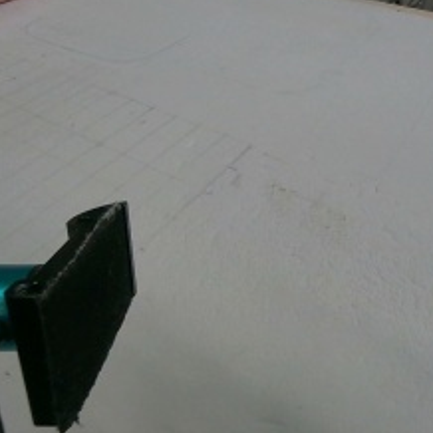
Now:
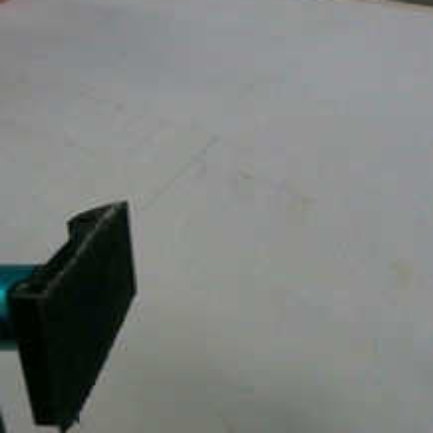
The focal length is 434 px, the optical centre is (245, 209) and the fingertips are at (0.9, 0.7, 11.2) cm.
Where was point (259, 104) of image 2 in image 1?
[294, 112]
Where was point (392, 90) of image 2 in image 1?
out of view
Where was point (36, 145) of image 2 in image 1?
[66, 143]
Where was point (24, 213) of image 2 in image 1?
[53, 213]
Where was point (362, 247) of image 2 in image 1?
[402, 272]
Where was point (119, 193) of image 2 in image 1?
[149, 198]
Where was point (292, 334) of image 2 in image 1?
[329, 362]
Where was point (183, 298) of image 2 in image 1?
[214, 314]
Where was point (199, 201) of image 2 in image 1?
[232, 212]
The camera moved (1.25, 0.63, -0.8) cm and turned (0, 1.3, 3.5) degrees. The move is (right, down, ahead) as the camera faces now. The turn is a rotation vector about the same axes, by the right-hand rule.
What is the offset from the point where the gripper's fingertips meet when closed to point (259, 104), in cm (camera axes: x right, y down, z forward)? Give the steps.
Same point in image 1: (294, 112)
Lens distortion: small
Without the rotation = (294, 112) rotated by (0, -1.3, -3.5) degrees = (278, 110)
Disparity in x = 278 − 259 = 19 px
Pixels from centre = 278 − 245 = 33 px
Depth = (focal length × move right − pixels from centre × move ahead) / disparity = (434 × 1.25 − 33 × (-0.8)) / 19 = (542.5 − (-26.4)) / 19 = 568.9 / 19 = 29.9 cm
Right of the camera = (x − centre x) × depth / focal length = (259 − 245) × 29.9 / 434 = 1.0 cm
Down from the camera = (y − centre y) × depth / focal length = (104 − 209) × 29.9 / 434 = -7.2 cm
From the fingertips = (right, down, depth) − fingertips = (1.0, -7.2, 29.9) − (0.9, 0.7, 11.2) = (0.1, -7.9, 18.7) cm
Between the fingers? no
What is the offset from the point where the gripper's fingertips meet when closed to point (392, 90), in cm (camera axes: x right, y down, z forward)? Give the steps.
Same point in image 1: out of view, so can't triangulate
Estimated depth ≈ 30.1 cm
Right of the camera = (x − centre x) × depth / focal length = (392 − 245) × 30.1 / 434 = 10.2 cm
Down from the camera = (y − centre y) × depth / focal length = (90 − 209) × 30.1 / 434 = -8.3 cm
From the fingertips = (right, down, depth) − fingertips = (10.2, -8.3, 30.1) − (0.9, 0.7, 11.2) = (9.3, -9.0, 18.9) cm
Between the fingers? no
